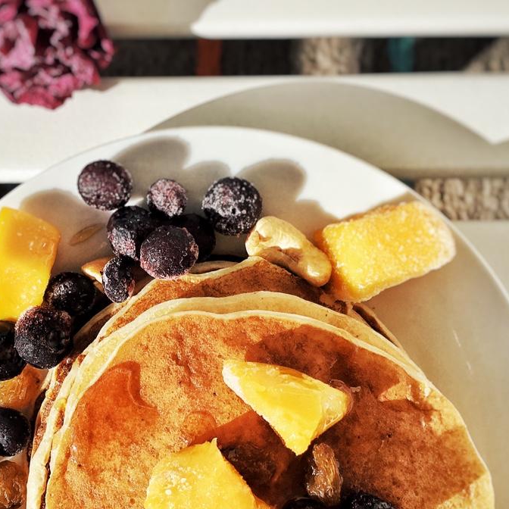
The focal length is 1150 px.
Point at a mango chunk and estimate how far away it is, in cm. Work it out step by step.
Location: (385, 248)
Edges: (332, 265), (448, 229)
Size in pixels = √((448 - 332)² + (265 - 229)²) = 121 px
Real size ≈ 3.2 cm
Distance from the camera = focal length · real size / size in pixels = 1150 · 3.2 / 121 = 30.4 cm
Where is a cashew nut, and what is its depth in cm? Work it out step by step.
Location: (288, 249)
Edges: (253, 227), (330, 276)
Size in pixels = √((330 - 253)² + (276 - 227)²) = 91 px
Real size ≈ 2.4 cm
Distance from the camera = focal length · real size / size in pixels = 1150 · 2.4 / 91 = 30.3 cm
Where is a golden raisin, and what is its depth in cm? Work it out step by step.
Location: (323, 473)
Edges: (317, 440), (329, 504)
Size in pixels = √((329 - 317)² + (504 - 440)²) = 65 px
Real size ≈ 1.7 cm
Distance from the camera = focal length · real size / size in pixels = 1150 · 1.7 / 65 = 30.1 cm
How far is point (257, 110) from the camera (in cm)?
33.1
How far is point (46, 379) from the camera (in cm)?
32.5
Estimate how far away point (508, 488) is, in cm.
31.9
